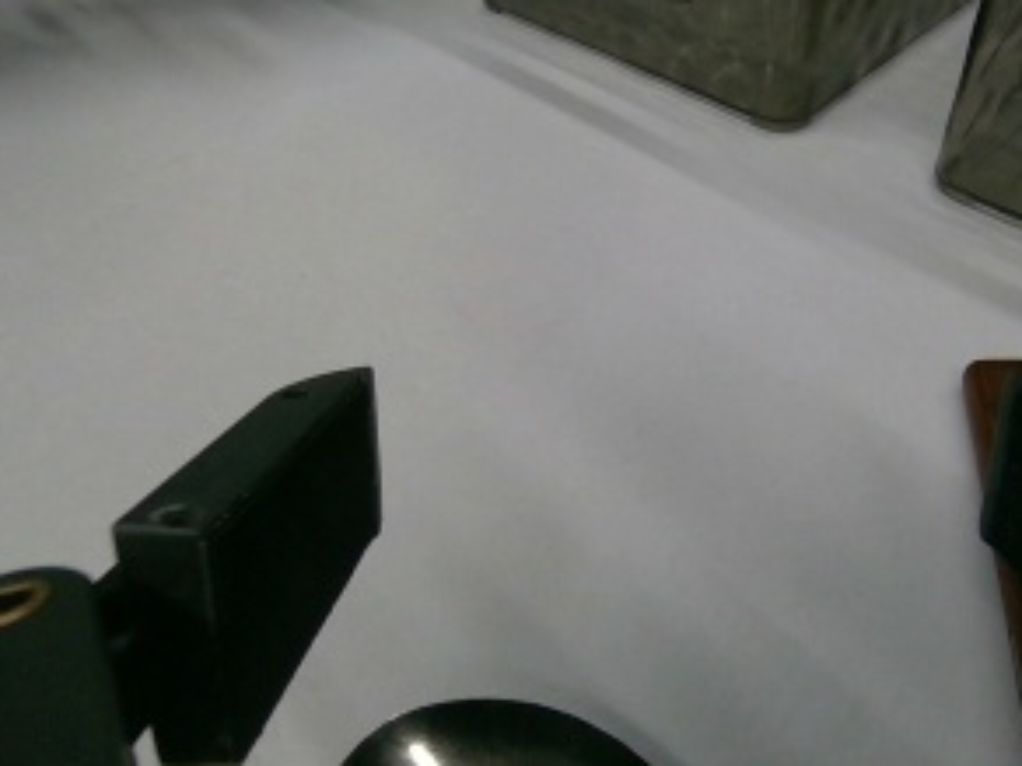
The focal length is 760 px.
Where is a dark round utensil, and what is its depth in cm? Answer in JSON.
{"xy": [467, 732], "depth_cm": 11.4}
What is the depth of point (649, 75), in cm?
25.1
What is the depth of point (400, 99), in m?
0.26
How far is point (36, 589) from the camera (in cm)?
5.7
